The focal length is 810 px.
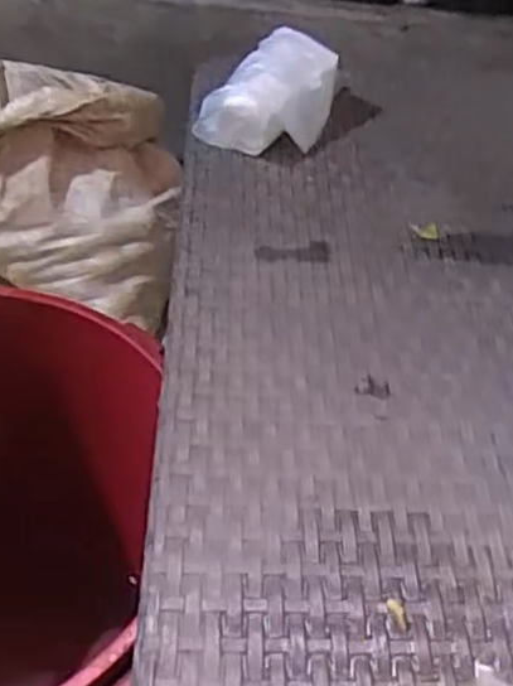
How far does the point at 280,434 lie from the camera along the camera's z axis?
0.469m

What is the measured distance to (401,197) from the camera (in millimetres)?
642

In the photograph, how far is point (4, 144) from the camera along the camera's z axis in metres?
1.295

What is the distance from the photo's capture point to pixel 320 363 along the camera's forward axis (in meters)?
0.512

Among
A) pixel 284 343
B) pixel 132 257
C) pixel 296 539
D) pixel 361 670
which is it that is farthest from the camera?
pixel 132 257

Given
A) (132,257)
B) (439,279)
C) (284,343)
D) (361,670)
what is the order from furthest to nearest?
(132,257) > (439,279) > (284,343) > (361,670)

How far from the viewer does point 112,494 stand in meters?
0.821

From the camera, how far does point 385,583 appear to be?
1.345 ft

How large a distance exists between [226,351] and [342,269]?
4.81 inches

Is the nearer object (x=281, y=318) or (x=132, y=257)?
(x=281, y=318)

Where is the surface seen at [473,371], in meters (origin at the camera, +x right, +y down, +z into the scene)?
(0.139, 0.018, 0.518)

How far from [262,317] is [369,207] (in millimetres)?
154

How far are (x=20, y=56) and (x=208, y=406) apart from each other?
1246mm

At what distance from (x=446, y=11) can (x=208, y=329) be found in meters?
1.228

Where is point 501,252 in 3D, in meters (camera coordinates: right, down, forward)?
(0.186, -0.069, 0.610)

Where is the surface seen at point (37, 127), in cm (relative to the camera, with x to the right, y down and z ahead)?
(-34.0, -33.4, 127.6)

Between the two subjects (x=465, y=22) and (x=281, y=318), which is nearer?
(x=281, y=318)

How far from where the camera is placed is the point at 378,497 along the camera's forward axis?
445mm

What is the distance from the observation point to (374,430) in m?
0.477

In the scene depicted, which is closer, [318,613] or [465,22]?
[318,613]

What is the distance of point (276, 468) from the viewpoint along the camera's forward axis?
1.487ft

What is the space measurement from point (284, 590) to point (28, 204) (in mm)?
1056

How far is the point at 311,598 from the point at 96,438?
0.433 metres
